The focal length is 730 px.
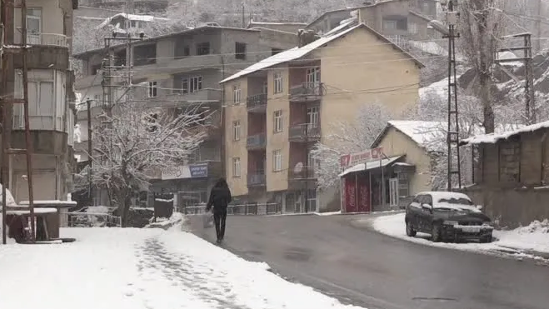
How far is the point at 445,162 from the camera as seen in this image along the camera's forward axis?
134ft

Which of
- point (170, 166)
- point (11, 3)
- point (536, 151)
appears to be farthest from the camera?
point (170, 166)

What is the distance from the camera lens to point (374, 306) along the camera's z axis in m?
10.3

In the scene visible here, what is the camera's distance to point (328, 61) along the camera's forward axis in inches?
2371

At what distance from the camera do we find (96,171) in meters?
45.5

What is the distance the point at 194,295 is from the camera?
9.79 meters

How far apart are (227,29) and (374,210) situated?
26.8 metres

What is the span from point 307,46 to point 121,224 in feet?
95.9

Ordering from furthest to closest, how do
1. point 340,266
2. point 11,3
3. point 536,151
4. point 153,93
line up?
1. point 153,93
2. point 536,151
3. point 11,3
4. point 340,266

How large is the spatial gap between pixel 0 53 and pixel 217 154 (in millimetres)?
49225

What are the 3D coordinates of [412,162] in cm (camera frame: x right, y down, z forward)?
(896, 54, 4730)

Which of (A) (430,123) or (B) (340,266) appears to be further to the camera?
(A) (430,123)

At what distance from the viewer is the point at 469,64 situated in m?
30.8

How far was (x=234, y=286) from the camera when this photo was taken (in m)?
10.8

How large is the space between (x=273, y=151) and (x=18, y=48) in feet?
150

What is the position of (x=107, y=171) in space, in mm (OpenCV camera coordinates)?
(-9994, 994, 43443)

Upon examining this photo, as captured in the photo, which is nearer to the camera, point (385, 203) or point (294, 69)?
point (385, 203)

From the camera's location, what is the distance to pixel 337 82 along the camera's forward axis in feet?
200

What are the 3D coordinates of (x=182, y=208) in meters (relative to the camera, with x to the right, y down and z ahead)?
(-8.67, 5.12, 68.89)

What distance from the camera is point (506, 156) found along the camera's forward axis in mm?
25625

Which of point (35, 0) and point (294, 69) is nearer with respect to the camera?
point (35, 0)

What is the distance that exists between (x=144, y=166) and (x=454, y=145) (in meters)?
18.8

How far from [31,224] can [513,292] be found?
39.6 ft
